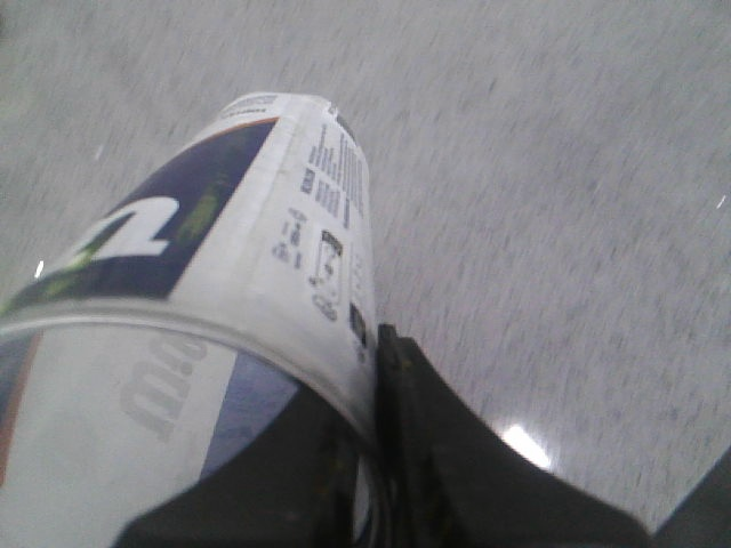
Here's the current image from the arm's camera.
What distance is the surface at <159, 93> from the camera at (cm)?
approximately 36.5 cm
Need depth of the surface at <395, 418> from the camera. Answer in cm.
approximately 8.4 cm
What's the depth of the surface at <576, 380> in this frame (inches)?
approximately 12.1 in
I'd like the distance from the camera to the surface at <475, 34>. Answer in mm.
approximately 382 mm
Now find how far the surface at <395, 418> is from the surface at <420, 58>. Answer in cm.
approximately 33.1 cm
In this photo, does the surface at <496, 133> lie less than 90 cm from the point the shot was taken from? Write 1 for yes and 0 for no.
1
